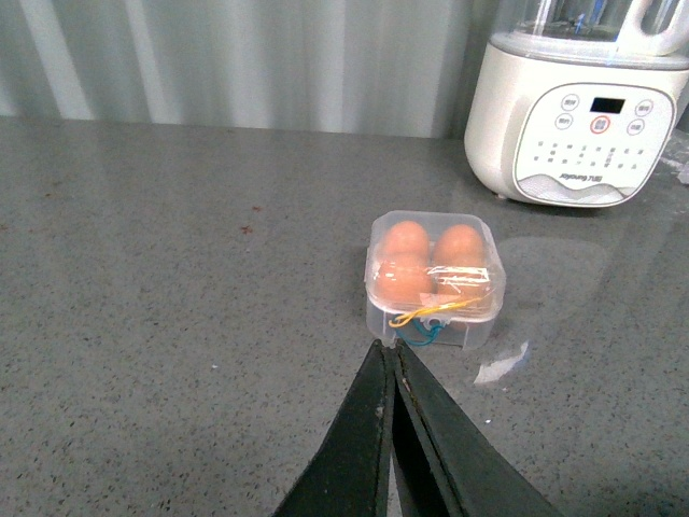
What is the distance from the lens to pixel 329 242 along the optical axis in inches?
17.18

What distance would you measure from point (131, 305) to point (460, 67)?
58.8 cm

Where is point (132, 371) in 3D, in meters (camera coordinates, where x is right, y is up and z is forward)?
(-0.143, -0.072, 0.290)

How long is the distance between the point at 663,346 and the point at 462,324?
170 millimetres

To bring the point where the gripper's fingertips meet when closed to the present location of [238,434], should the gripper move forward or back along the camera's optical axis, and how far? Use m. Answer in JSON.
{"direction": "forward", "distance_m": 0.154}

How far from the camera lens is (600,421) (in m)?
0.275

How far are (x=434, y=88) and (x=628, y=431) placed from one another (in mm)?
572

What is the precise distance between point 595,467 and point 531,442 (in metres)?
0.037

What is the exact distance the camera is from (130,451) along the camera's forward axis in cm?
24.3

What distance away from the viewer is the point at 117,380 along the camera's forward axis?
0.283 metres

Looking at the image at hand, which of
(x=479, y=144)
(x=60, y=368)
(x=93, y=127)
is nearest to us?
(x=60, y=368)

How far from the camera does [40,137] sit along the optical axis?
653mm

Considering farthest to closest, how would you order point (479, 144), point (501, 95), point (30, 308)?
point (479, 144)
point (501, 95)
point (30, 308)

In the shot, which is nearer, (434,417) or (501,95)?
(434,417)

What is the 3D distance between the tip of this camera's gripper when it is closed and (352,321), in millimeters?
242

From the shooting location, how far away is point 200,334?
1.055 ft

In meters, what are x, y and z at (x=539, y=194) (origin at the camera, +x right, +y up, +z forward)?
(0.223, 0.081, 0.485)

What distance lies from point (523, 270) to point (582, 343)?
97 millimetres

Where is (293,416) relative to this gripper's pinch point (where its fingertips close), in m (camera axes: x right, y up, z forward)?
(-0.040, -0.072, 0.165)

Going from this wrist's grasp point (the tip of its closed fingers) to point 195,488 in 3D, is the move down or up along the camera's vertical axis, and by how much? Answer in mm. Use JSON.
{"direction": "down", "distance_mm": 98}

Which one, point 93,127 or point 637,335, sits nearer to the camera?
point 637,335

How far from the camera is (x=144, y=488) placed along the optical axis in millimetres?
227

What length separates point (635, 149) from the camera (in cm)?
44.8

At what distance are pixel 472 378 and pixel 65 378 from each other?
27.5cm

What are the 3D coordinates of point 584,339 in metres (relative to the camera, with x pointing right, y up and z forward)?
(0.190, -0.059, 0.337)

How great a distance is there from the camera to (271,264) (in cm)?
40.0

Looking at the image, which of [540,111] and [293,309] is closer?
[293,309]
